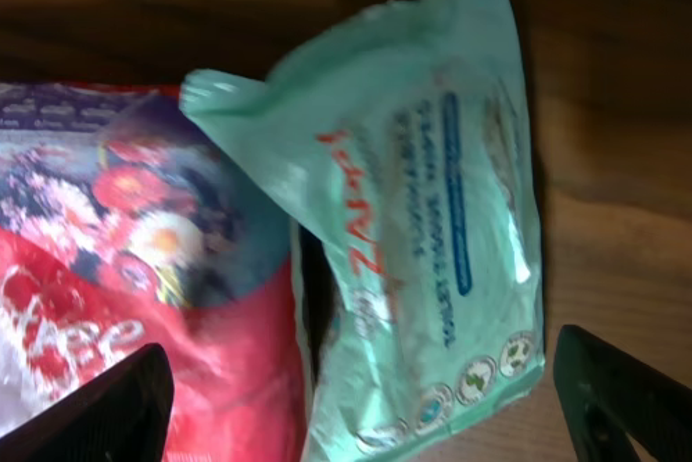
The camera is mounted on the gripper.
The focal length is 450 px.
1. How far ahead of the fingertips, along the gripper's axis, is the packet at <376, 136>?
1.6cm
